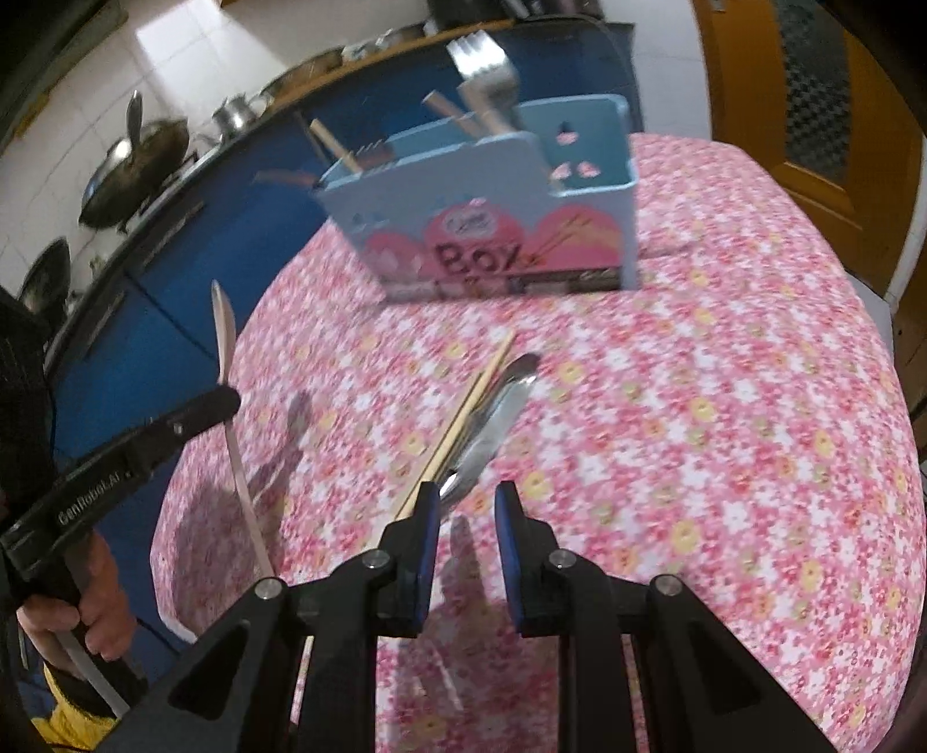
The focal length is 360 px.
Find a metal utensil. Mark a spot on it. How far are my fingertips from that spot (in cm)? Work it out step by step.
Where the fingertips would meet: pixel (467, 500), depth ≈ 12.9 cm
Metal utensil: pixel (491, 421), depth ≈ 17.3 cm
Ahead = object depth - fingertip depth = 17.3 - 12.9 = 4.4 cm
Right of the fingertips ≈ 1.2 cm
Down from the fingertips ≈ -2.7 cm
Straight-line distance = √(ahead² + right² + down²) = √(4.4² + 1.2² + (-2.7)²) = 5.3 cm
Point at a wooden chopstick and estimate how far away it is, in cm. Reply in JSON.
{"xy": [333, 145], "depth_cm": 19.2}
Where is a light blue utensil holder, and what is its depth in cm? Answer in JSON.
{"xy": [439, 171], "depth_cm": 15.0}
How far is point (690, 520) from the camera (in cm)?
11.8
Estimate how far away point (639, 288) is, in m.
0.204
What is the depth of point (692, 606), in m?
0.056
